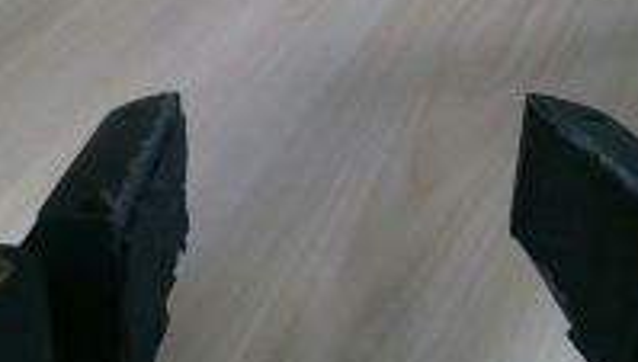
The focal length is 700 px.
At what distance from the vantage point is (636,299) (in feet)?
0.254

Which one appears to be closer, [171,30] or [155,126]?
[155,126]

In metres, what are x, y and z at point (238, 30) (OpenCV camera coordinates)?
(-0.025, -0.046, 0.209)

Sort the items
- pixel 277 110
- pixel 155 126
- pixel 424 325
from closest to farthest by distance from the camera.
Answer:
1. pixel 155 126
2. pixel 424 325
3. pixel 277 110

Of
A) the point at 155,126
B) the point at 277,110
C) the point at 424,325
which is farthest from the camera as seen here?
the point at 277,110

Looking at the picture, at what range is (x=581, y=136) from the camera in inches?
3.49

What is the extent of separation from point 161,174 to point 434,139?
119mm

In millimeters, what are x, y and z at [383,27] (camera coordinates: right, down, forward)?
(20, -48, 216)

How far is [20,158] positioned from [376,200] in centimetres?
9.3

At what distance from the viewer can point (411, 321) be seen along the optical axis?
165 millimetres

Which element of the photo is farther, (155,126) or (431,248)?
(431,248)

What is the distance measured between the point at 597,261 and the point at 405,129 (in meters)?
0.113

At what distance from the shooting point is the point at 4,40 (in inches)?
7.84

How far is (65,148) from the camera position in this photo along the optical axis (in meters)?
0.181

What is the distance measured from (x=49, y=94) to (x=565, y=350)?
147 millimetres

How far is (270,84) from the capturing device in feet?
0.653

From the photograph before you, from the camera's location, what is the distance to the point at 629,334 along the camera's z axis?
7.9 centimetres

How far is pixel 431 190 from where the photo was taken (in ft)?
0.606

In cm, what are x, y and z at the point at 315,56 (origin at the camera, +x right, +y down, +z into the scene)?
(-0.1, -3.8, 20.7)

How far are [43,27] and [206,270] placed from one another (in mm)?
96

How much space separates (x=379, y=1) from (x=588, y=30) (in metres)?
0.067

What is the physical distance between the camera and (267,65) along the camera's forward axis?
203 mm
